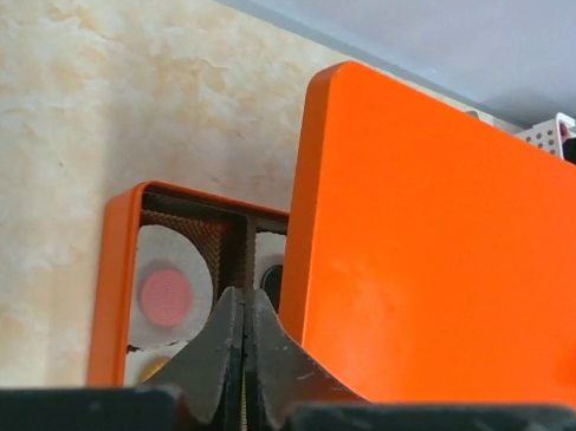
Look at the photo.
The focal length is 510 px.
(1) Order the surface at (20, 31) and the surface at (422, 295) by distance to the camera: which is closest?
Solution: the surface at (422, 295)
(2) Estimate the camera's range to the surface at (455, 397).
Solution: about 26.8 cm
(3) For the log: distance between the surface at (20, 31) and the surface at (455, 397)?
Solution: about 38.0 cm
